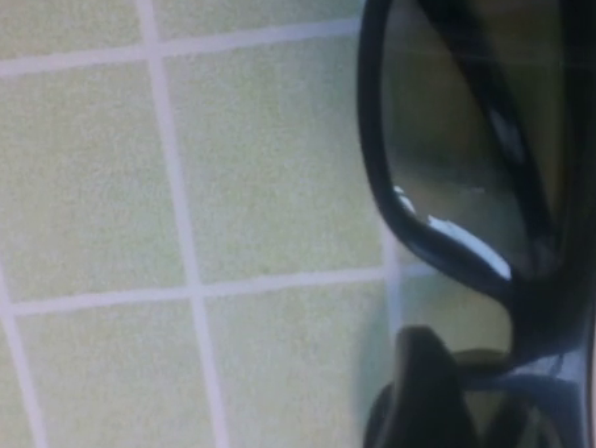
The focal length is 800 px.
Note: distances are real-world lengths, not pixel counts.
Measure point 407,139 to point 171,149, straight line. No need to be exact.
About 5 cm.
Point 13,277 from point 540,81, distance? No need to be exact.
About 12 cm.
Depth-wise, point 163,439 or point 407,139: which comes first?
Point 407,139.
Give me the range from the camera to point 540,81. No need to be exact.
About 15 cm.
Depth to point 13,277, please. No need to be exact.
About 17 cm.
distance from point 233,21 to point 163,439? No need to be exact.
About 10 cm.
